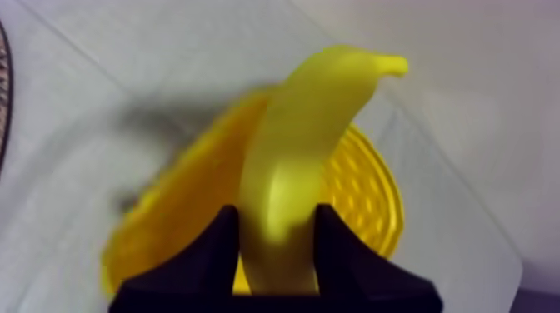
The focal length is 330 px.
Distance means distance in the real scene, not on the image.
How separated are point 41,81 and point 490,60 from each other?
0.456 m

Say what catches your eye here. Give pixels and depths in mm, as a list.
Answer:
- banana (288,166): 126 mm

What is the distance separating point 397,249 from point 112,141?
0.351 m

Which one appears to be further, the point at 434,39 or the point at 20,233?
the point at 434,39

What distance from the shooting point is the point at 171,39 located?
0.292 m

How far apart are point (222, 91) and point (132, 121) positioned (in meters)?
0.094

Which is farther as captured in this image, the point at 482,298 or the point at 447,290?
the point at 482,298

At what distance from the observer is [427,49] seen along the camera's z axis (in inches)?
12.81

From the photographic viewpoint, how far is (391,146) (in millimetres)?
394

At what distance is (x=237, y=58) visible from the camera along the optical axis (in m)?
0.319

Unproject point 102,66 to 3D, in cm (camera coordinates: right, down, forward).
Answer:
(-17.8, -8.7, 26.2)

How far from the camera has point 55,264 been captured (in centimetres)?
22.9

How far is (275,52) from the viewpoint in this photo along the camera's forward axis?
338mm

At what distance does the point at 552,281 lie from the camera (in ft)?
1.930

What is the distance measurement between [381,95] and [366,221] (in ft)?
0.584

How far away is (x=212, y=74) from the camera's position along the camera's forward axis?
1.009 feet

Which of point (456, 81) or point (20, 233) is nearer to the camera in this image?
point (20, 233)

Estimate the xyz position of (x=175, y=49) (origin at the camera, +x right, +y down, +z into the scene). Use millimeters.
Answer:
(-112, -107, 293)
